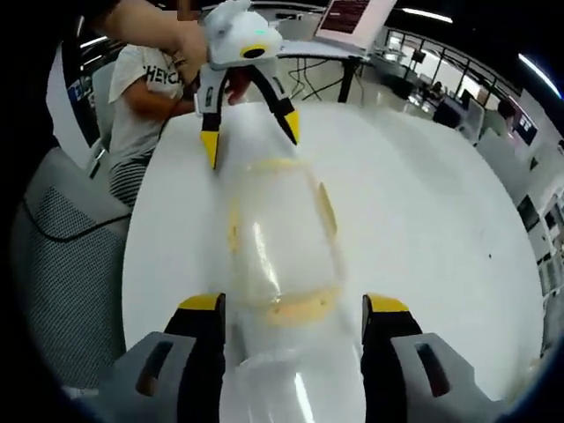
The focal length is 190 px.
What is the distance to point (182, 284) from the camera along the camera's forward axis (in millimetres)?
161

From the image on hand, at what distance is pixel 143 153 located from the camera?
45.4 cm

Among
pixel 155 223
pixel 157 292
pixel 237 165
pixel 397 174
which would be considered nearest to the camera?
pixel 157 292

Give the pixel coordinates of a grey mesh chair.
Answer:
(62, 264)

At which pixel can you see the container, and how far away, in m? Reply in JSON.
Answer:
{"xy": [278, 247], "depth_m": 0.194}

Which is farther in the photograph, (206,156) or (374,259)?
(206,156)

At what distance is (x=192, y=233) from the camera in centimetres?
19.3

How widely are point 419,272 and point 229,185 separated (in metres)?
0.272

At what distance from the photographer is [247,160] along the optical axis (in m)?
0.265

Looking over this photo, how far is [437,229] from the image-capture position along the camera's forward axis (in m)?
0.224

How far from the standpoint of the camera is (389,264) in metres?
0.190

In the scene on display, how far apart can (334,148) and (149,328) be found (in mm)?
368

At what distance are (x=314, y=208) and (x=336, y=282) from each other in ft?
0.302

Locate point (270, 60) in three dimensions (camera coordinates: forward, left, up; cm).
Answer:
(16.5, 2.3, 18.3)

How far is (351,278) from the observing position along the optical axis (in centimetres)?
18.0

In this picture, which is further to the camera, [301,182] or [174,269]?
[301,182]

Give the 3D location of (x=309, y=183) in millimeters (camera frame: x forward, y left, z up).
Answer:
(248, -28, 41)

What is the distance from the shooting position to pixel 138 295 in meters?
0.143

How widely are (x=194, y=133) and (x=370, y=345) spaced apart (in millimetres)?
396
